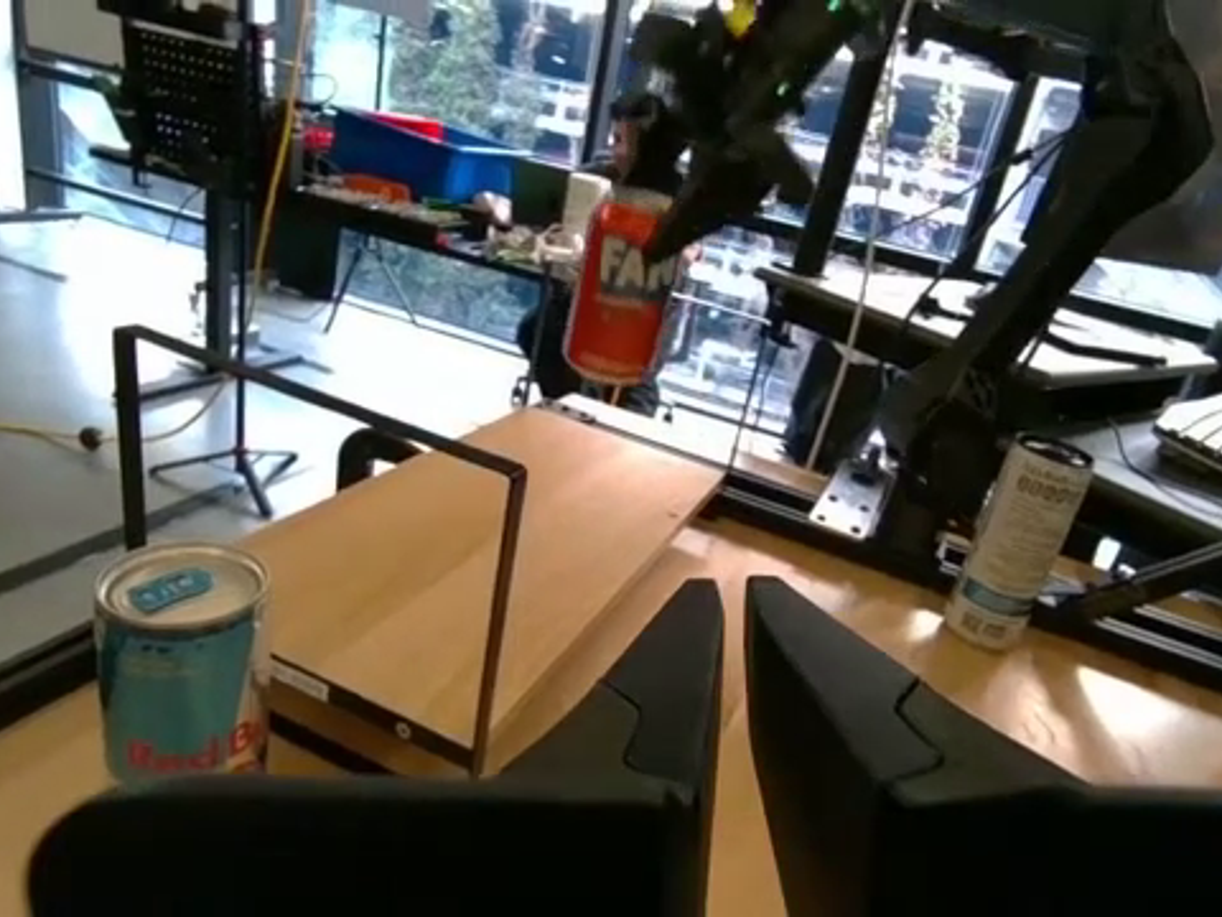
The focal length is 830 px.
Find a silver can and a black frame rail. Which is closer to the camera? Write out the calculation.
Silver can: at (1039, 487), depth ≈ 56.2 cm
Black frame rail: at (128, 334), depth ≈ 35.1 cm
Compare the depths: 35.1 < 56.2
Closer to the camera: black frame rail
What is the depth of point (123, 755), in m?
0.274
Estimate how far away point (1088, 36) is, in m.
0.545
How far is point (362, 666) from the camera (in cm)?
38.7
